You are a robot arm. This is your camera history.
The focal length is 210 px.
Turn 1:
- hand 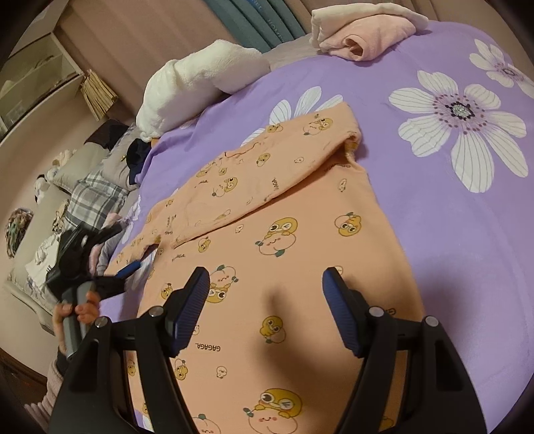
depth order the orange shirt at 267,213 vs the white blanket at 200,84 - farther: The white blanket
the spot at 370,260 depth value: 14.1cm
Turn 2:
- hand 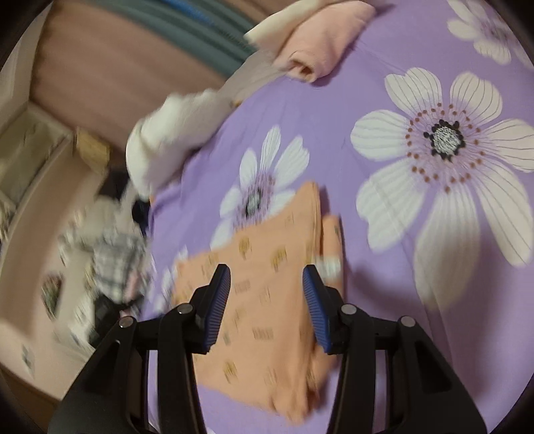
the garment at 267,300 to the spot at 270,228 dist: 9.5cm
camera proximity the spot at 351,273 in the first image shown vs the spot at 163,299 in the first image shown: The spot at 351,273 in the first image shown
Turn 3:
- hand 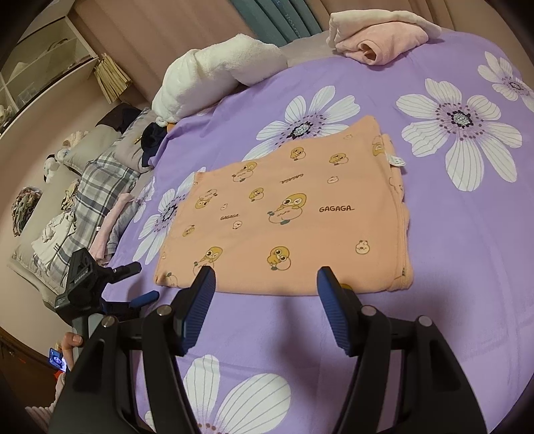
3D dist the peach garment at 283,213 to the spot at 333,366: 16.4cm
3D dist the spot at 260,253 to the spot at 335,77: 42.2cm
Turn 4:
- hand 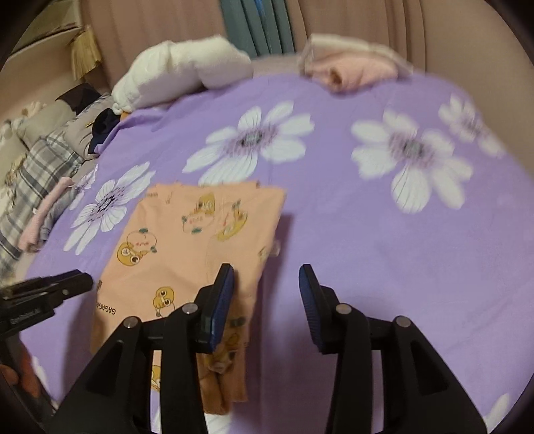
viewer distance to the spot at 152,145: 46.8cm
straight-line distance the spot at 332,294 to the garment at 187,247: 14.7cm
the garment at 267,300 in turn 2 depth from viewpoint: 21.4cm
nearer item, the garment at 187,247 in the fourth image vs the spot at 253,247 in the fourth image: The spot at 253,247 in the fourth image
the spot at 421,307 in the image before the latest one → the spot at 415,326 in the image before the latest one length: 8.3cm
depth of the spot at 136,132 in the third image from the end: 49.7cm
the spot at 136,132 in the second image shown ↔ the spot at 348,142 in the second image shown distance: 59.6cm
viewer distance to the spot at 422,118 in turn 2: 16.4cm
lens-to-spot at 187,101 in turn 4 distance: 48.2cm
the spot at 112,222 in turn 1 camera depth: 55.5cm
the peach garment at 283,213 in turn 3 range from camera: 23.1cm
